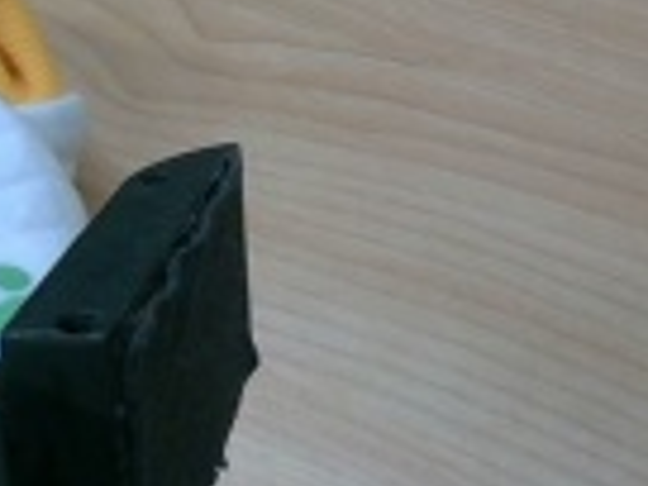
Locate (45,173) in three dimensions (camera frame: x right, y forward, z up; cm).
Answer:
(-5.2, 20.3, 1.4)

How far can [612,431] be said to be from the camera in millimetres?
186

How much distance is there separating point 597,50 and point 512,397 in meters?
0.10

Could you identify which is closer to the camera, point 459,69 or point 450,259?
point 450,259

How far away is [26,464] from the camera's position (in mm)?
72

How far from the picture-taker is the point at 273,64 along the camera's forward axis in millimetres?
262

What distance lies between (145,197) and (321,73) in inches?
6.75

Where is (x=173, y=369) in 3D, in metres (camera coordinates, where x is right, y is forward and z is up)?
(-0.011, 0.078, -0.009)

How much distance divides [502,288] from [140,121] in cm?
10.3

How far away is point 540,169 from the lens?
0.23m

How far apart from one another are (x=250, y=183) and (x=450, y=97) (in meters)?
0.05

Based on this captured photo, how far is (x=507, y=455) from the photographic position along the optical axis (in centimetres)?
18.8

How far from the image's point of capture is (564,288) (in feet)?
0.68

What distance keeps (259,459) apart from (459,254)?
0.189ft

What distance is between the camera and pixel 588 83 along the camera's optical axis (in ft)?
0.78

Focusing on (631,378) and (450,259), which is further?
(450,259)

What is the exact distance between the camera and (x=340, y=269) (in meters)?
0.22

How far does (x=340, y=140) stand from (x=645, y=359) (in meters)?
0.09

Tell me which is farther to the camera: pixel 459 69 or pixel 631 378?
pixel 459 69

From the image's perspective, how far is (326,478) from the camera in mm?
192

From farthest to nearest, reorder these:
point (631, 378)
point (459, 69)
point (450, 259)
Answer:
point (459, 69)
point (450, 259)
point (631, 378)

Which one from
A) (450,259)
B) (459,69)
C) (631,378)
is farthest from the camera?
(459,69)

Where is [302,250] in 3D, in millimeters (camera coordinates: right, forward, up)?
(-4, 225, -1)
